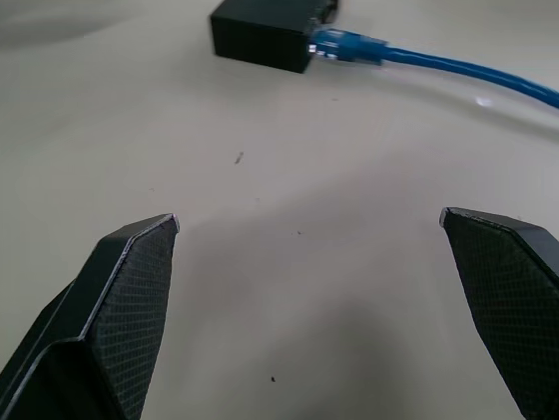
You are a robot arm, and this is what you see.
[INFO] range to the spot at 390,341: 0.097 m.
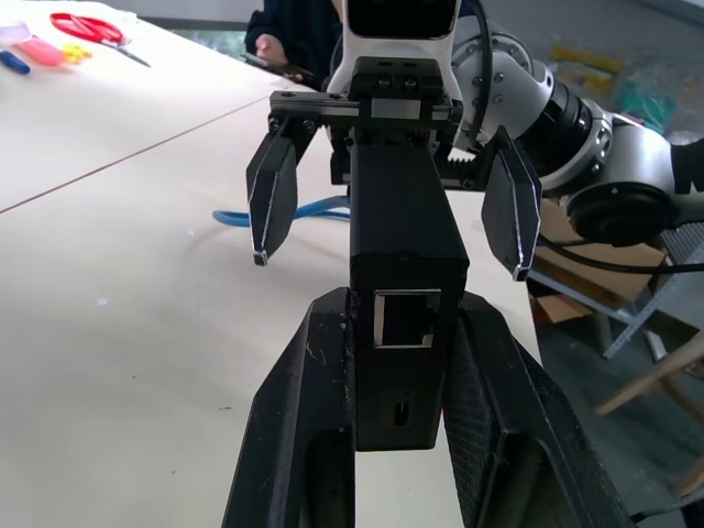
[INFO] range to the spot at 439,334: 0.082 m.
